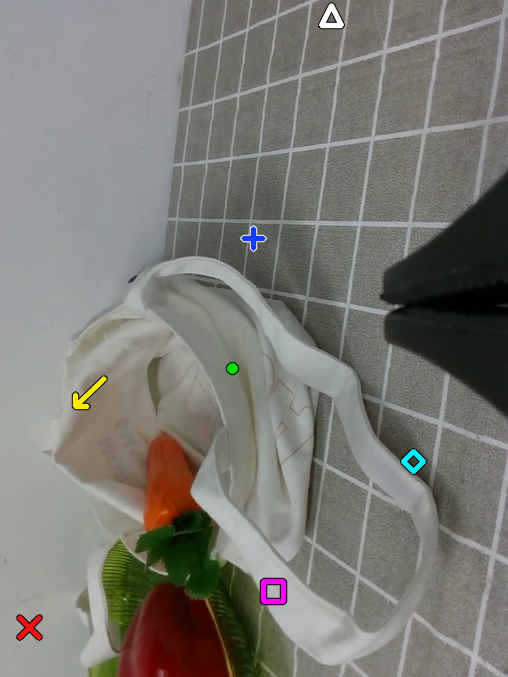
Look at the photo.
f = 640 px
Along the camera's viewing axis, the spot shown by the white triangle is 16.4 in out.
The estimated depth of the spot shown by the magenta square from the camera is 11.7 in.
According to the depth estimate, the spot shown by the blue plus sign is 18.4 in from the camera.
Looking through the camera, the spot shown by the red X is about 21.9 in away.
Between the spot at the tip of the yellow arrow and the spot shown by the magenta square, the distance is 9.6 in.
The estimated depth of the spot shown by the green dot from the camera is 15.9 in.
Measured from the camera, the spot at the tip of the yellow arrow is 19.0 in away.
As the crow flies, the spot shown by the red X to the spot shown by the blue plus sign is 15.3 in.
